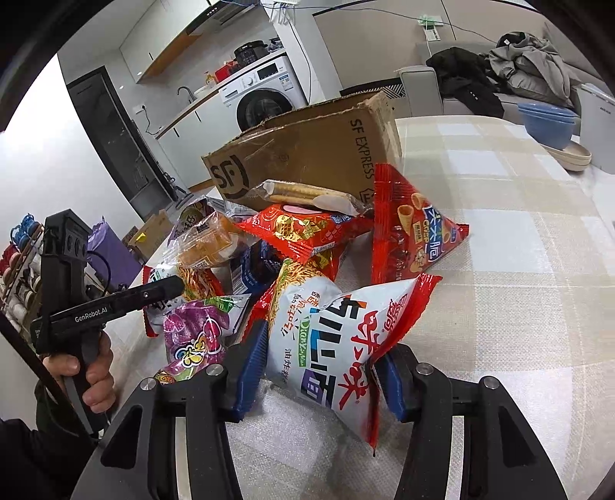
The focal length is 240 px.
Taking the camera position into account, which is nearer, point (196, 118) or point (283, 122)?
point (283, 122)

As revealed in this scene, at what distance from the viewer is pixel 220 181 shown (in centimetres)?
24.2

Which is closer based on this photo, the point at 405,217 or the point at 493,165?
the point at 405,217

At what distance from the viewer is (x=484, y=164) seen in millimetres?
224

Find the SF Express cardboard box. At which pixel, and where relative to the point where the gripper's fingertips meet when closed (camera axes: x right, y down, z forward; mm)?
(308, 154), offset (-9, -129, 54)

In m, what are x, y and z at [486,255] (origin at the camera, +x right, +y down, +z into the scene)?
(0.130, -0.007, 0.147)

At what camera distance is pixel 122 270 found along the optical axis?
3.609 feet

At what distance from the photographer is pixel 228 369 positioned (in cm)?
7.7

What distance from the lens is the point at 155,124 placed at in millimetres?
1854

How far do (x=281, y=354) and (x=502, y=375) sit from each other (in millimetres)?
124

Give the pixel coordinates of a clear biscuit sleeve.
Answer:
[308,192]

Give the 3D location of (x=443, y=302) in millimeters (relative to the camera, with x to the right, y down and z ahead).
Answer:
(84, 25, 140)

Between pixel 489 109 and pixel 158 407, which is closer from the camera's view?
pixel 158 407

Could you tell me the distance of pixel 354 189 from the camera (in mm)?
196

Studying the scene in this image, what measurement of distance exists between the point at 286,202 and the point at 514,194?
0.23 metres

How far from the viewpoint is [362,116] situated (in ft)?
0.47

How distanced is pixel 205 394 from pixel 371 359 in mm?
62

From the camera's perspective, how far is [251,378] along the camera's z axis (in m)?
0.08

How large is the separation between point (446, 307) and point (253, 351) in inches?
4.75
